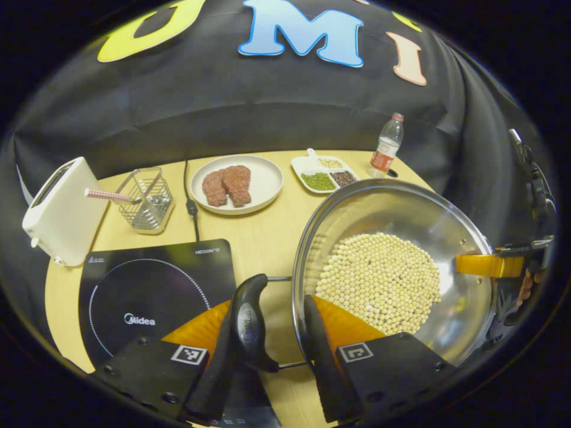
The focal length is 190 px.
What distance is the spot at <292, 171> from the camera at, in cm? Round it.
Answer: 50 cm
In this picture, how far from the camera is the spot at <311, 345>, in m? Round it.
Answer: 0.08 m
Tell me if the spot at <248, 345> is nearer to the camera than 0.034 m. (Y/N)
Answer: N
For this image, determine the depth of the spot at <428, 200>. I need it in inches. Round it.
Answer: 8 in
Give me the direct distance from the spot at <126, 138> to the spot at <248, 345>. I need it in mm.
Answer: 616 mm
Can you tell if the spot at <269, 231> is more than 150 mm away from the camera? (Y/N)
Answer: Y
